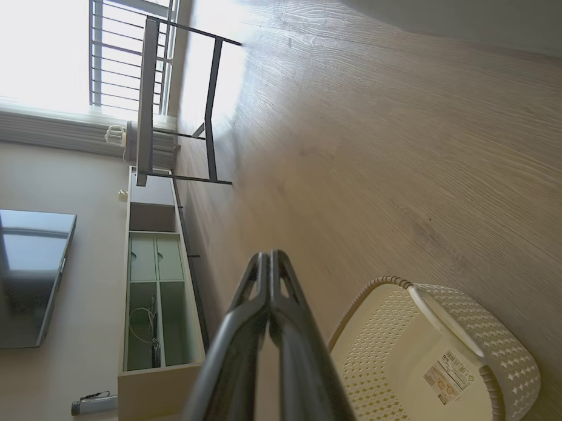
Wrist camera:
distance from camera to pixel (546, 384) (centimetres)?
36.7 centimeters
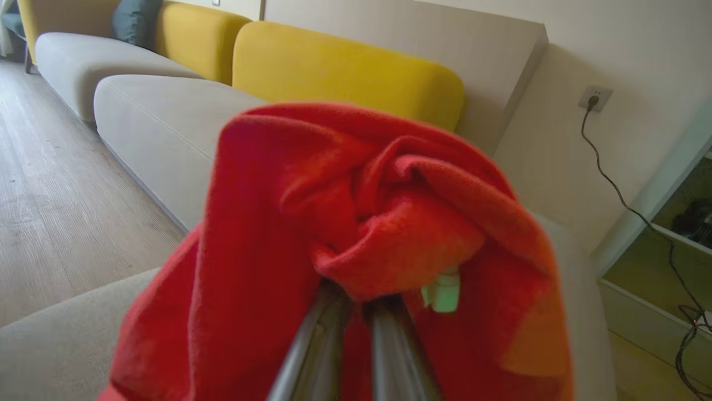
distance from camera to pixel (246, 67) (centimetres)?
119.3 centimeters
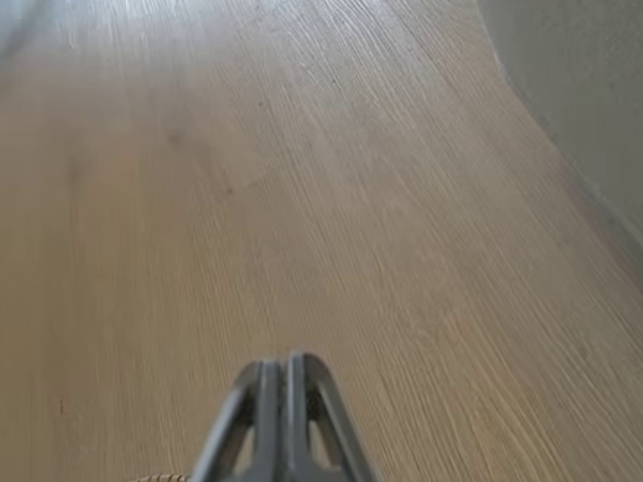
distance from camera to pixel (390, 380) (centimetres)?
58.0 centimeters
